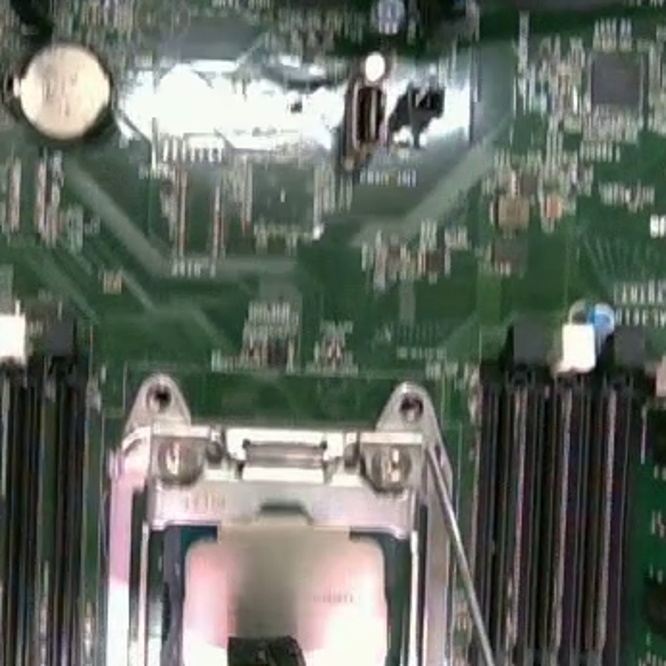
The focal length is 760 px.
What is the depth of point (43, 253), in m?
0.170
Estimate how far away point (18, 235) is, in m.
0.170
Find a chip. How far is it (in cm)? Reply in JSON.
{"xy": [613, 72], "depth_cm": 17.0}
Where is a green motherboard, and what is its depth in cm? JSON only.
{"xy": [228, 201], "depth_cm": 17.0}
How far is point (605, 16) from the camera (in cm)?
17.0
